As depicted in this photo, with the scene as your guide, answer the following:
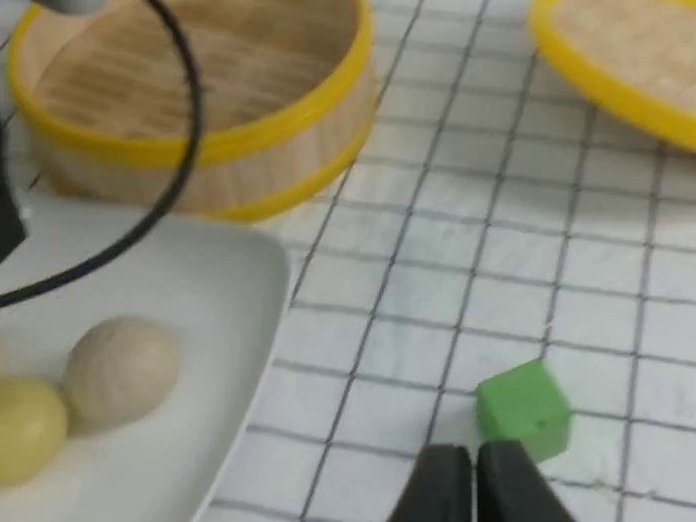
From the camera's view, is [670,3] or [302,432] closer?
[302,432]

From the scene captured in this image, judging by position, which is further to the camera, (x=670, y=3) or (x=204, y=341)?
(x=670, y=3)

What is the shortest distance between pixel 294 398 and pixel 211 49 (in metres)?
0.276

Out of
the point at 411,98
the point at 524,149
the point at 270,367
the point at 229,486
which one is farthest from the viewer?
the point at 411,98

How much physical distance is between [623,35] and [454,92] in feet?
0.384

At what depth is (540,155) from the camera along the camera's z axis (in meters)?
0.569

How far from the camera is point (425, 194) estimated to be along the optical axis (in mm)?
557

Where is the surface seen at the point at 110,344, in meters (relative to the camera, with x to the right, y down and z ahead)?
(-0.111, 0.039, 0.439)

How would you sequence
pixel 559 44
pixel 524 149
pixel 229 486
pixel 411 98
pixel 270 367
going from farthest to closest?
pixel 411 98 → pixel 524 149 → pixel 559 44 → pixel 270 367 → pixel 229 486

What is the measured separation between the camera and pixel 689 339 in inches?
18.24

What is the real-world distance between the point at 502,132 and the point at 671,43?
12.8cm

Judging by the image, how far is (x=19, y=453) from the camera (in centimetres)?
41.8

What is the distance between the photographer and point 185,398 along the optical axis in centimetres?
46.5

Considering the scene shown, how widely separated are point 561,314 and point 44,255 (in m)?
0.292

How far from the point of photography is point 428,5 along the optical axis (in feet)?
2.267

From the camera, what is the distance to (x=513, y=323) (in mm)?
483

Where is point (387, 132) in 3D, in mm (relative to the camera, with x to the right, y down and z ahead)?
(26, -84, 598)

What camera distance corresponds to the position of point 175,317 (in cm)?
50.1

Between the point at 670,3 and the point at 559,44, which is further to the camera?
the point at 670,3

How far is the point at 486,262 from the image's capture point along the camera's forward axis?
51.5cm

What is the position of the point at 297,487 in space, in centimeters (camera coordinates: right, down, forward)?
(-2.4, 10.7, 43.2)

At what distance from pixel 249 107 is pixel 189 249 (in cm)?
10.9

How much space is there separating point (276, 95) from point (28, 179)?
6.47 inches
